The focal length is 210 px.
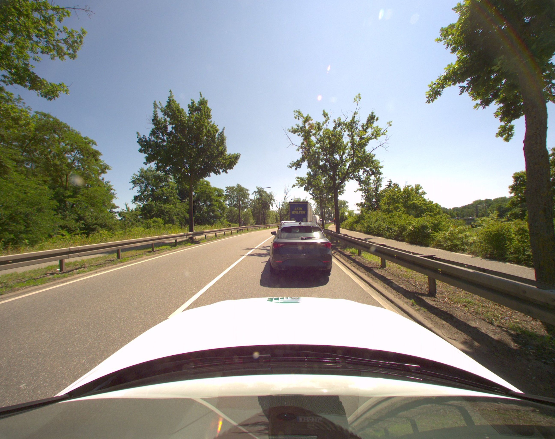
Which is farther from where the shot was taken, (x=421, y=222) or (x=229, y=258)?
(x=421, y=222)

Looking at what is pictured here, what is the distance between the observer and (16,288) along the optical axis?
14.9ft

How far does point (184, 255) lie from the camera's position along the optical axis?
9.14 metres

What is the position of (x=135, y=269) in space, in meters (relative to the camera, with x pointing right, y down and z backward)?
(-4.62, 1.61, -6.58)

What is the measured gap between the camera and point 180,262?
7.47 m

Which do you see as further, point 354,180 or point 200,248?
point 354,180

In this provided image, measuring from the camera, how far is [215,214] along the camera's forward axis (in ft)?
138

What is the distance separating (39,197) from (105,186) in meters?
10.8

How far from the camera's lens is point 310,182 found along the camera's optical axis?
2518cm

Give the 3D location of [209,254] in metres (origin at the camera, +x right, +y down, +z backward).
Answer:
(-3.21, 1.59, -9.31)

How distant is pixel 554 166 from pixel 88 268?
1971cm

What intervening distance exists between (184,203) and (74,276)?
33351 millimetres

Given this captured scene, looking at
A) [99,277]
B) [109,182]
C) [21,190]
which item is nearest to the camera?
[99,277]

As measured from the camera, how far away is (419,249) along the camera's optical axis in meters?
8.65

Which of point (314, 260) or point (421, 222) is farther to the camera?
point (421, 222)

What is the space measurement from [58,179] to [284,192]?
3756cm

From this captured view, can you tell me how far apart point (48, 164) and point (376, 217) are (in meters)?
28.0

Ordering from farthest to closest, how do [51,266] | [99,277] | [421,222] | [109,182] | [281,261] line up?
[109,182], [421,222], [51,266], [99,277], [281,261]

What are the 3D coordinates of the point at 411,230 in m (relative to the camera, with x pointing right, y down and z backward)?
(6.59, 0.62, -10.54)

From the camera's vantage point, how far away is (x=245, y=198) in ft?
209

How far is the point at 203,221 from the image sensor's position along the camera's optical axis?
133 ft

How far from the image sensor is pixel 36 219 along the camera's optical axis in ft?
39.4

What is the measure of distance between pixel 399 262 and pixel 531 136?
2.68m
